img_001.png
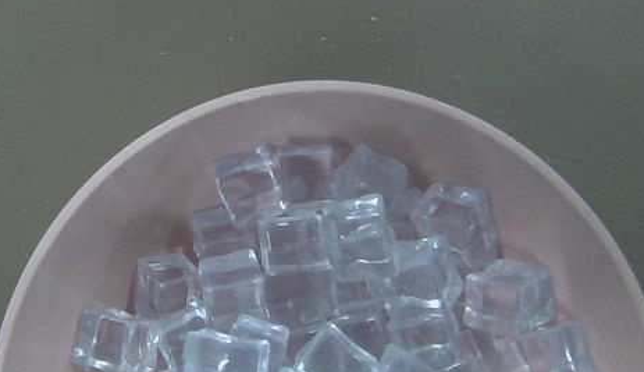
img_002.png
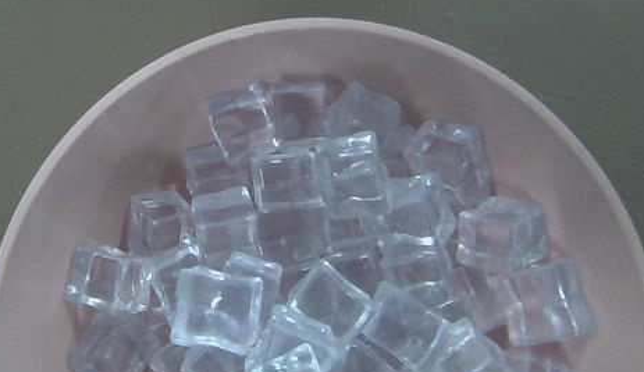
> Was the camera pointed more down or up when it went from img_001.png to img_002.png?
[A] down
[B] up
[A]
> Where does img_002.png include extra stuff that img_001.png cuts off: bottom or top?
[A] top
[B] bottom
[B]
